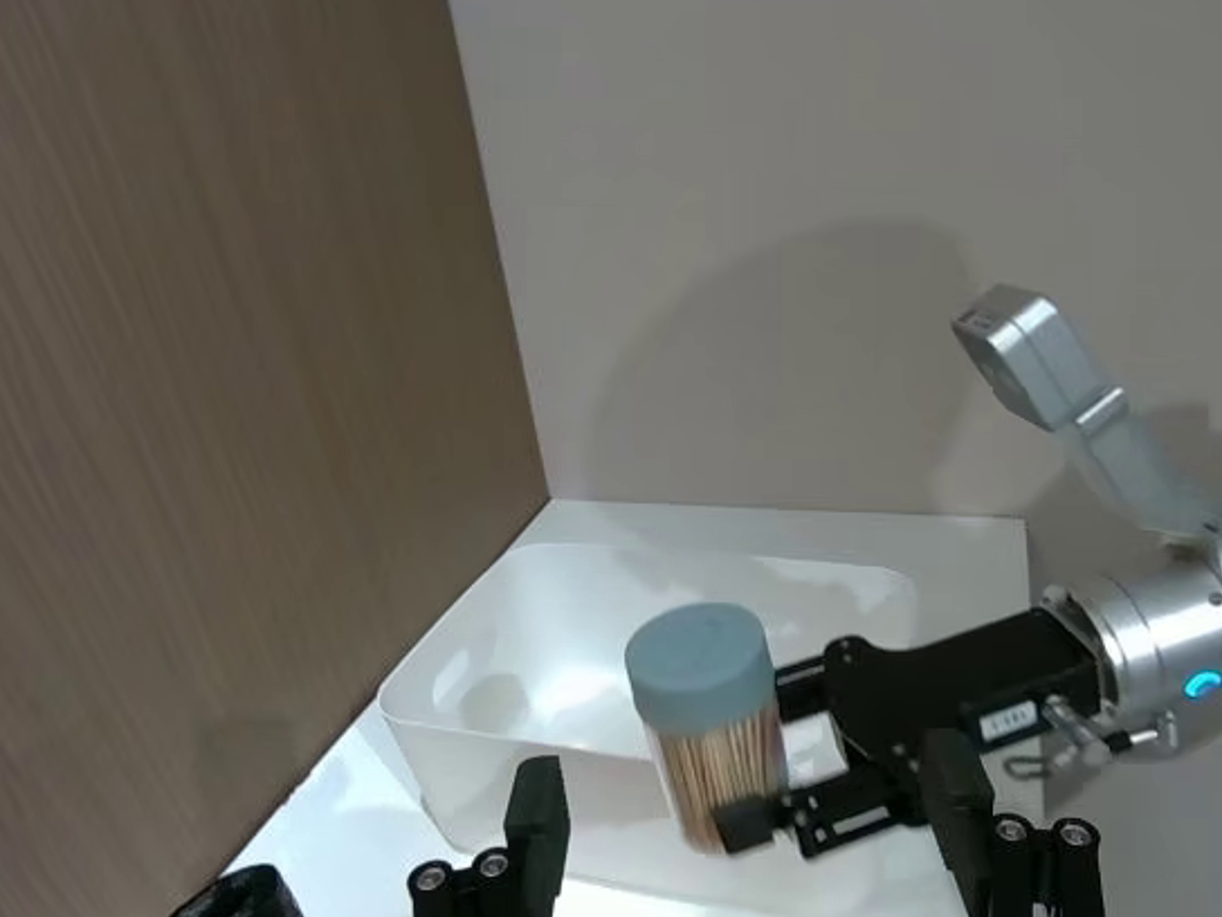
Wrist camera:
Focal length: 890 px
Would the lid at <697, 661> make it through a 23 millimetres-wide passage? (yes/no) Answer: No
